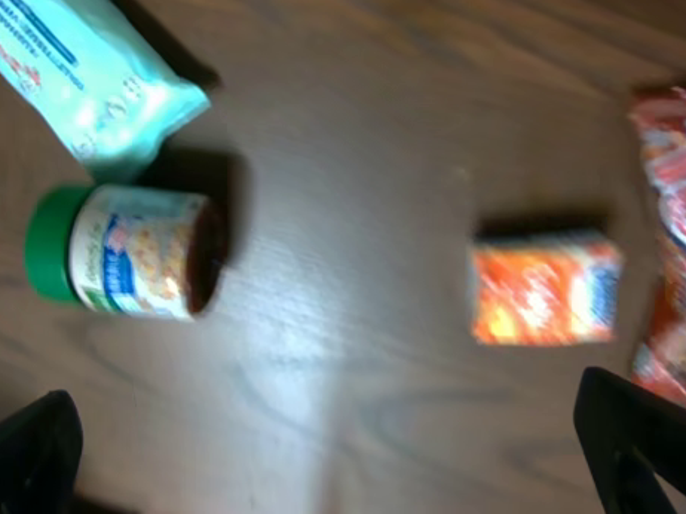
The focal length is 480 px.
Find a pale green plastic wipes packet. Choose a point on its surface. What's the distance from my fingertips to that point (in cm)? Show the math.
Where the fingertips would meet: pixel (316, 421), depth ≈ 9.5 cm
Pale green plastic wipes packet: pixel (46, 28), depth ≈ 23.5 cm
Ahead = object depth − fingertip depth = 23.5 − 9.5 = 14.0 cm
Right of the fingertips ≈ -13.3 cm
Down from the fingertips ≈ -14.1 cm
Total distance = √(ahead² + right² + down²) = √(14.0² + (-13.3)² + (-14.1)²) = 23.9 cm
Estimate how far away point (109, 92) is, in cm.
24.3
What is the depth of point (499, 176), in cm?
25.7
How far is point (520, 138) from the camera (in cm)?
25.0
